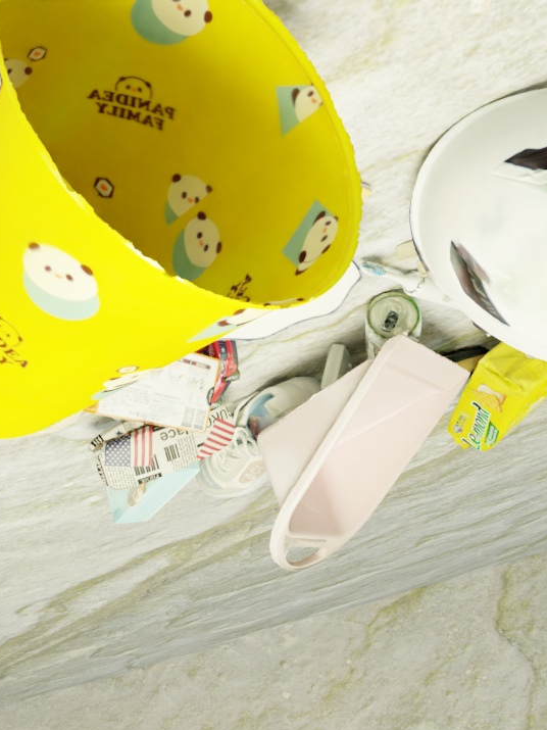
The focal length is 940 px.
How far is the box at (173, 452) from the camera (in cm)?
105.1
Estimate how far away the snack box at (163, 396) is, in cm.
86.3
